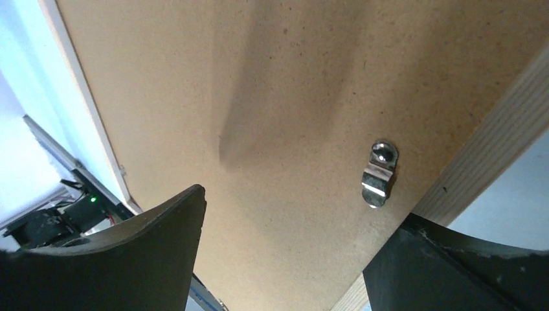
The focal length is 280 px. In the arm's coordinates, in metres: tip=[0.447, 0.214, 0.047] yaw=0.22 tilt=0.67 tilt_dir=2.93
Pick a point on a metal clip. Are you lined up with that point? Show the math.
Metal clip: pixel (374, 184)
Where the gripper would land, going straight down: (294, 171)
Error right in the image ≈ 0.050 m
Error up in the image ≈ 0.035 m (as if seen from straight overhead; perspective puts the point's pixel below the landing spot)
Image right, in the arm's axes = (cos(yaw), sin(yaw)) = (cos(0.22), sin(0.22)) = (0.976, 0.218)
Image up, in the arm's axes = (-sin(yaw), cos(yaw)) = (-0.218, 0.976)
Move = error right · image right + error up · image up = 0.050 · (0.976, 0.218) + 0.035 · (-0.218, 0.976) = (0.041, 0.045) m
Goal = tip + move = (0.447, 0.214) + (0.041, 0.045) = (0.488, 0.259) m
Distance to move = √(0.041² + 0.045²) = 0.061 m
Lined up (within 0.02 m)? 0.061 ≥ 0.02, so no
